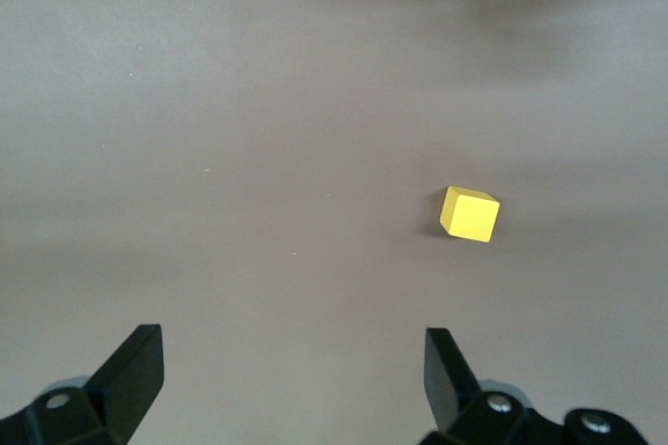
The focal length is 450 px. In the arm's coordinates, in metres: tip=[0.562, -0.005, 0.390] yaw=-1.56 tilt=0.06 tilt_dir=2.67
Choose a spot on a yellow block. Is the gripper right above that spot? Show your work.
Yellow block: at (469, 209)
Where the gripper would land: (325, 169)
Error right in the picture ≈ 0.166 m
Error up in the picture ≈ -0.041 m
Picture right, in the arm's axes = (cos(yaw), sin(yaw)) = (cos(-1.56), sin(-1.56)) = (0.011, -1.000)
Picture up, in the arm's axes = (-sin(yaw), cos(yaw)) = (1.000, 0.011)
Move = error right * picture right + error up * picture up = 0.166 * (0.011, -1.000) + (-0.041) * (1.000, 0.011) = (-0.039, -0.166) m
New position = tip + move = (0.562, -0.005) + (-0.039, -0.166) = (0.523, -0.171) m
Length of the move = sqrt((-0.039)^2 + (-0.166)^2) = 0.171 m
Lined up (within 0.02 m)? 0.171 >= 0.02, so no
